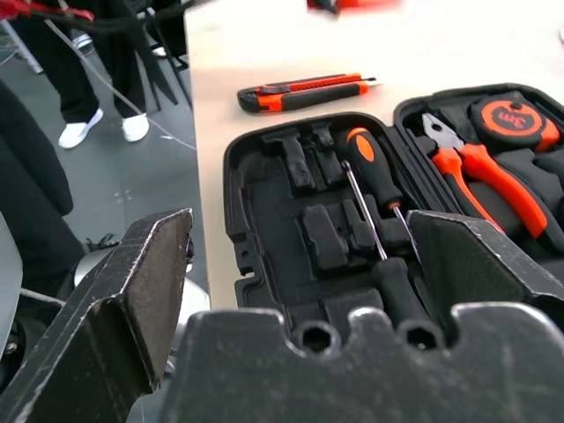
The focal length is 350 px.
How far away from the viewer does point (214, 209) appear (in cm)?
29.0

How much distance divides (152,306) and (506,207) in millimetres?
256

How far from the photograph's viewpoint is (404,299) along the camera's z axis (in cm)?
20.4

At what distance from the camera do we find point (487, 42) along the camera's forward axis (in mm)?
419

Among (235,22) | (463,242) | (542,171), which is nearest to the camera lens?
(463,242)

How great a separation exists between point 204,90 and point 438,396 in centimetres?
41.3

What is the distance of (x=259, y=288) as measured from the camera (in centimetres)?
21.7

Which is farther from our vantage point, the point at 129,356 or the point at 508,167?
the point at 508,167

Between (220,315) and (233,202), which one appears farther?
(233,202)

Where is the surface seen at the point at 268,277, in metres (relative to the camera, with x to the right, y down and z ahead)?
(-0.007, 0.043, 0.224)

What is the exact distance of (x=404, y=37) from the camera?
0.445 m

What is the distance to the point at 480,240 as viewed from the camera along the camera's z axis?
70 mm

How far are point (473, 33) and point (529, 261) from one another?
0.479 meters

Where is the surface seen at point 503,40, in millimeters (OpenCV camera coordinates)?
(270, -204, 419)

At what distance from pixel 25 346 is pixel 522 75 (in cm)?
53.6

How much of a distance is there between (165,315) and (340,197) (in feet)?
0.709

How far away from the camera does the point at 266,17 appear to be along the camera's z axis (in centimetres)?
51.6

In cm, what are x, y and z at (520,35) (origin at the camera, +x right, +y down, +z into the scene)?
(29.2, -21.1, 42.2)

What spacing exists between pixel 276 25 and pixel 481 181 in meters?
0.369

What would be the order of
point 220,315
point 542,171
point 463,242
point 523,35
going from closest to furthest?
point 220,315 → point 463,242 → point 542,171 → point 523,35

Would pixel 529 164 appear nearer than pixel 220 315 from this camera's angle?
No

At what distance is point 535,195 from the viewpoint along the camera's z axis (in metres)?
0.239

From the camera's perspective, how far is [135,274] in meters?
0.062
